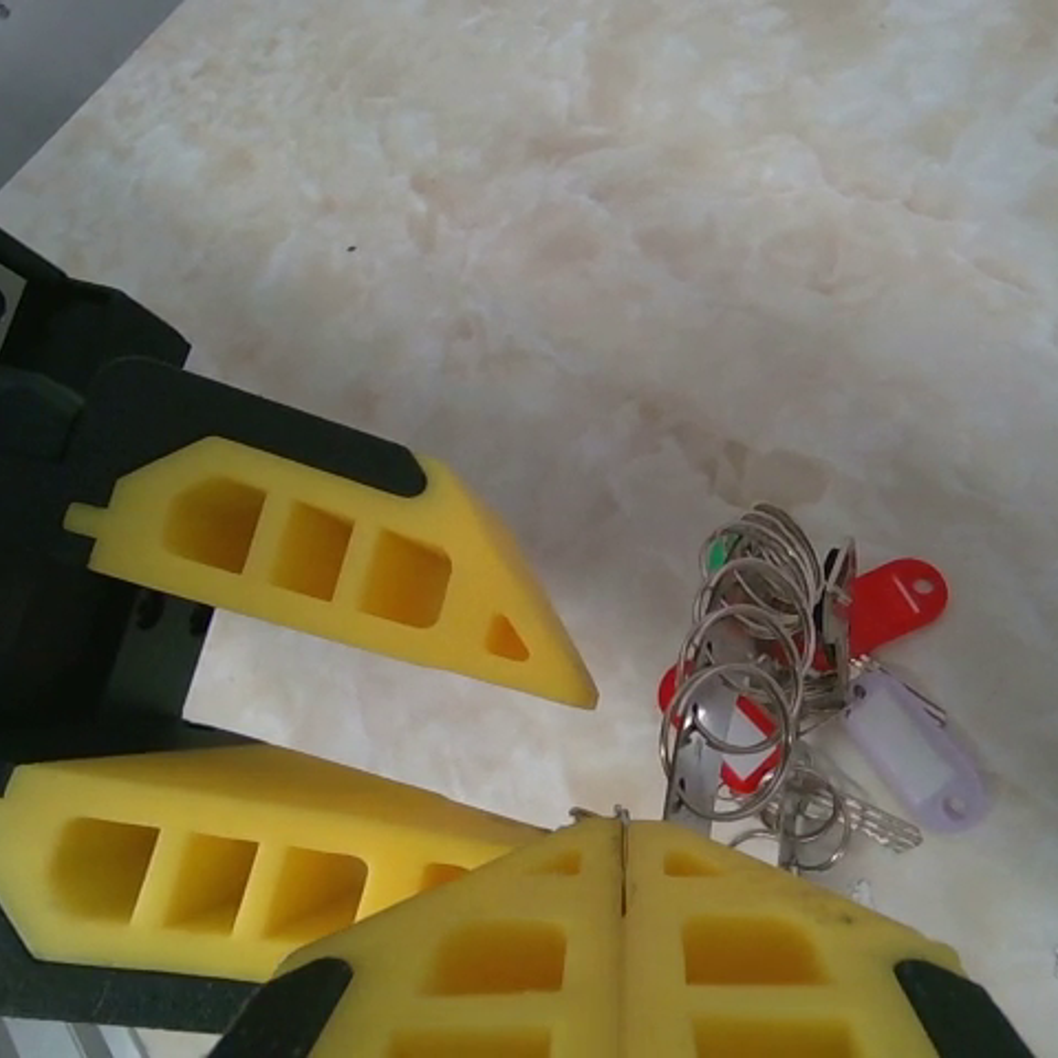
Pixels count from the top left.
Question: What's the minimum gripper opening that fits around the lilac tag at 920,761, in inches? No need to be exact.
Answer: 1

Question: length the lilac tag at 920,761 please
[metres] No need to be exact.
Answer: 0.05

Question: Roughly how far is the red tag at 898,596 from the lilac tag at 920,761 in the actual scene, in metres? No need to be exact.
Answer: 0.05

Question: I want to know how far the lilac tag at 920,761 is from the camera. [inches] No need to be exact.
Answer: 10

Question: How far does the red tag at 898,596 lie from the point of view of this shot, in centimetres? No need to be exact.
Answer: 25

